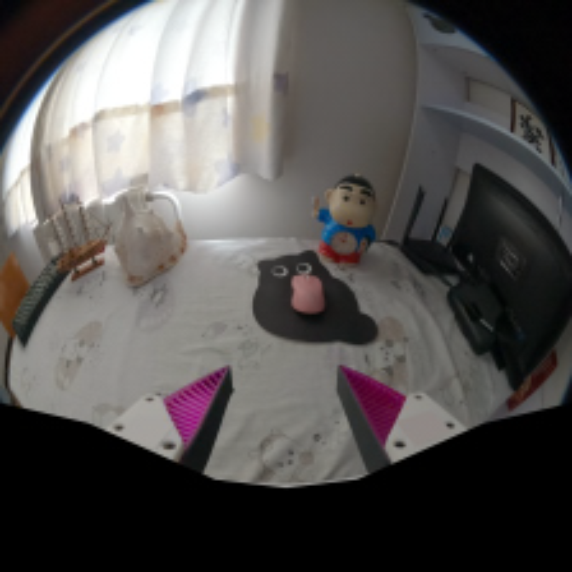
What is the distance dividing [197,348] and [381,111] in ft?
2.854

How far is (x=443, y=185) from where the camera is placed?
0.694 m

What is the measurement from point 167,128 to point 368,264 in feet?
2.323

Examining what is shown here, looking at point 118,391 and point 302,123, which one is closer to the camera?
point 118,391

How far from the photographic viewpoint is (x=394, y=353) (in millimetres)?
381

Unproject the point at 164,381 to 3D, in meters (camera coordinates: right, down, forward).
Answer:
(-0.197, 0.157, 0.298)

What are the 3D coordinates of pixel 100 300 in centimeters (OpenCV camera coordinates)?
(-43.7, 3.5, 38.6)

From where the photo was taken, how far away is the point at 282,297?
459mm

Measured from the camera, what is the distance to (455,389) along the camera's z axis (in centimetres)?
31.6

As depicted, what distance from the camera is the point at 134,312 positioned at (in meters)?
0.383

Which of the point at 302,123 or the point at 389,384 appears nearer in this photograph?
the point at 389,384

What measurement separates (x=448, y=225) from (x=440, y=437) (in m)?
1.022

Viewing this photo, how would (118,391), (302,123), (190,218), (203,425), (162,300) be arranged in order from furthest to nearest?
(190,218), (302,123), (162,300), (118,391), (203,425)

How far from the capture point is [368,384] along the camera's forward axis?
117 mm

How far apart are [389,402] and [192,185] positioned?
0.691 m

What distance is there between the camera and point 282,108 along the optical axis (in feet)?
1.568

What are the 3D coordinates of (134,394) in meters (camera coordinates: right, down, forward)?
(-0.249, 0.179, 0.266)

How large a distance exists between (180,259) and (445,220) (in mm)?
1047

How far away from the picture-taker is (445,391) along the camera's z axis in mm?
316

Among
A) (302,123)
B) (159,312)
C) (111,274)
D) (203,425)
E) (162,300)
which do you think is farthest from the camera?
(302,123)

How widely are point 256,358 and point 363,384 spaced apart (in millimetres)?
264

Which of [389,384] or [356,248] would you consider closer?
[389,384]

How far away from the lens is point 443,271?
590 mm
